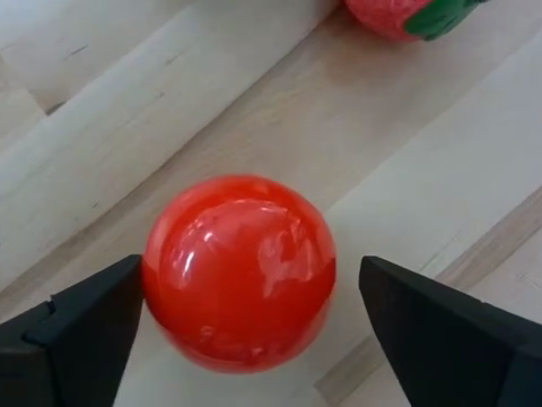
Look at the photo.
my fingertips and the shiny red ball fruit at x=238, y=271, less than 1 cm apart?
no

